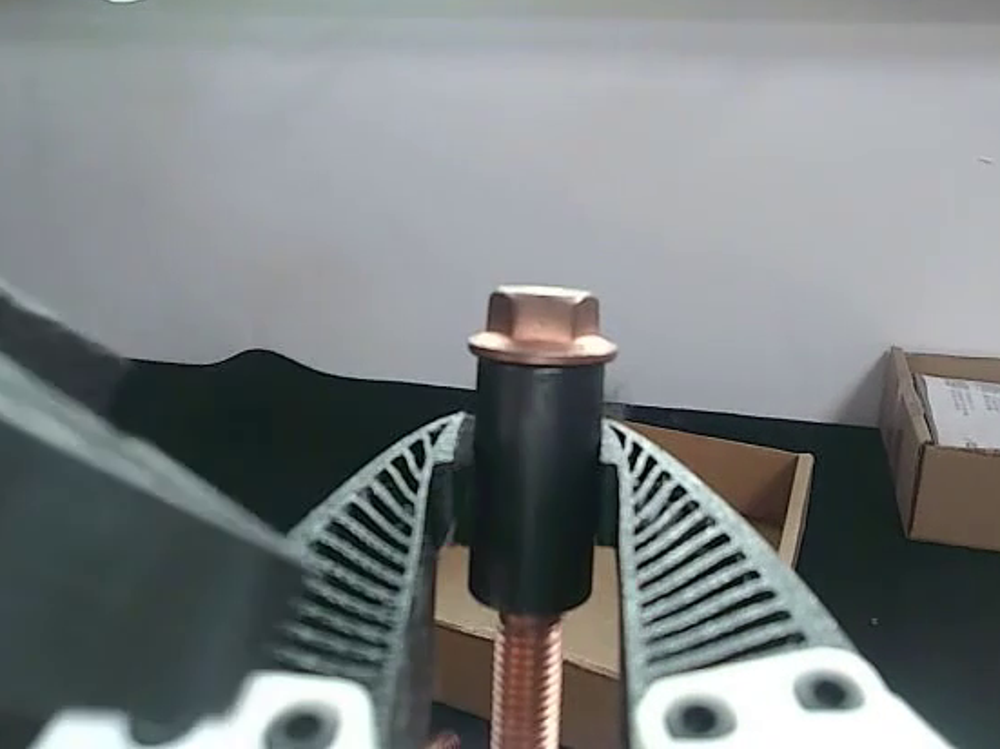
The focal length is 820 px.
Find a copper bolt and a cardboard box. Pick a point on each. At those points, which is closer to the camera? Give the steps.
Copper bolt: pixel (529, 648), depth ≈ 12.4 cm
Cardboard box: pixel (763, 481), depth ≈ 38.7 cm
Depths: 12.4 < 38.7
Answer: copper bolt
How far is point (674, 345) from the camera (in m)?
0.498
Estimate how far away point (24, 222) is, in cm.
57.0
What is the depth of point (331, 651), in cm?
8.7
